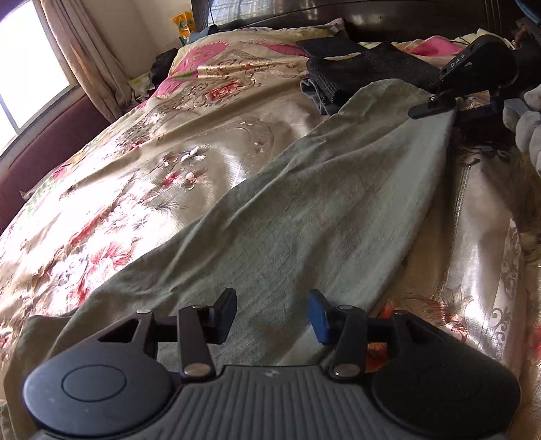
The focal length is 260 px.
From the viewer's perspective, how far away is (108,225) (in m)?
0.312

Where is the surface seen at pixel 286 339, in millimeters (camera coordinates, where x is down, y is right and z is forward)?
(67, 9, 133)

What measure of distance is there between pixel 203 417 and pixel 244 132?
0.367 meters

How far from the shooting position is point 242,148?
0.328m

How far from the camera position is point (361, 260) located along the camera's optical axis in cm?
15.3

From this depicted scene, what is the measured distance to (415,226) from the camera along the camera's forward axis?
0.501ft

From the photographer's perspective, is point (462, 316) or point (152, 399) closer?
point (152, 399)

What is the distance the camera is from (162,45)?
1.711 meters

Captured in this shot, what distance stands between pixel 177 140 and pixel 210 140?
121 millimetres

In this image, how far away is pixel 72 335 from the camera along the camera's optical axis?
0.551ft

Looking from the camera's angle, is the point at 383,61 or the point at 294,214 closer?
the point at 294,214

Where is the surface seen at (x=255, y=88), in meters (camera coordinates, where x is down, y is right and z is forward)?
(-0.306, -0.034, 0.538)

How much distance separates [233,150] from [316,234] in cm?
20.5

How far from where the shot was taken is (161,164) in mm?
384

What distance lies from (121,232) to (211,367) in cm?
28.3

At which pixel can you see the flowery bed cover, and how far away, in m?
(132, 152), 0.505 m

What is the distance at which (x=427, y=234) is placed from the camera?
16.2 cm

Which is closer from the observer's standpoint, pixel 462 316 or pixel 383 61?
pixel 462 316

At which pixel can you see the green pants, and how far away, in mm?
[303, 202], 195 mm
